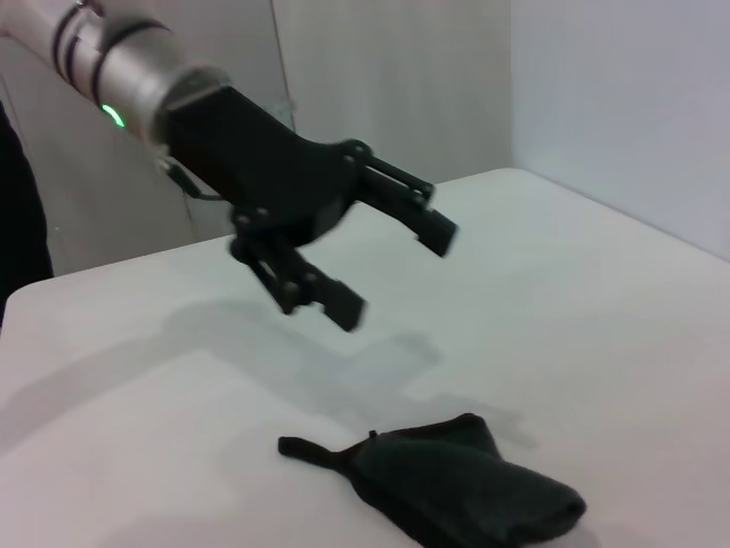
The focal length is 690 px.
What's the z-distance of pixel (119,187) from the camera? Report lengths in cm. ~160.9 centimeters
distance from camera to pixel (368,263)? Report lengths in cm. ~65.7 centimeters
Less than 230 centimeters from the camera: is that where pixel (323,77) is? yes
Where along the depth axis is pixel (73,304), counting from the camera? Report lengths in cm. ~64.7 centimeters
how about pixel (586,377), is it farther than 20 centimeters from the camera yes
